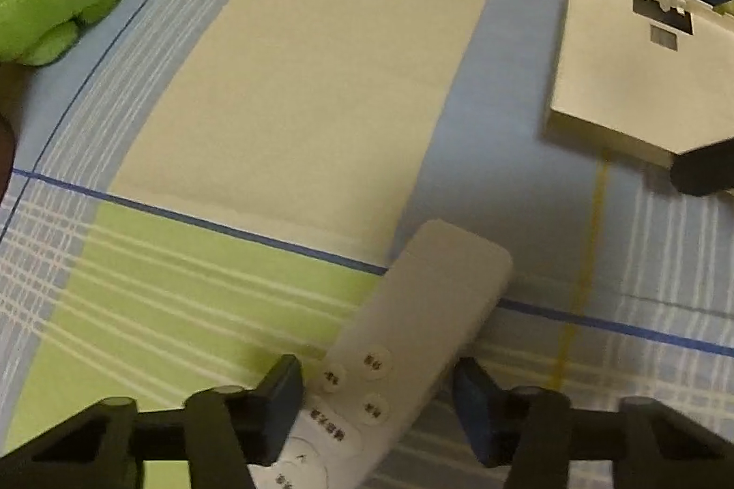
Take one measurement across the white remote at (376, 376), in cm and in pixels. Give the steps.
Physical size ~ 3.3 cm
Opposite edges: (333, 345), (422, 409)
Size in the image = sqrt((422 - 333)**2 + (409 - 345)**2) = 110 px
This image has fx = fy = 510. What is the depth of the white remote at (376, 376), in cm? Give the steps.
Distance from the camera = focal length * physical size / size in the image = 510 * 3.3 / 110 = 15.3 cm
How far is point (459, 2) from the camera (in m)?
0.23
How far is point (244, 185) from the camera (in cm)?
20.7
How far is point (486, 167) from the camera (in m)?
0.19
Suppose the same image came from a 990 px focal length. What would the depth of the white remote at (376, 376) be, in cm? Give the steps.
Distance from the camera = focal length * physical size / size in the image = 990 * 3.3 / 110 = 29.7 cm
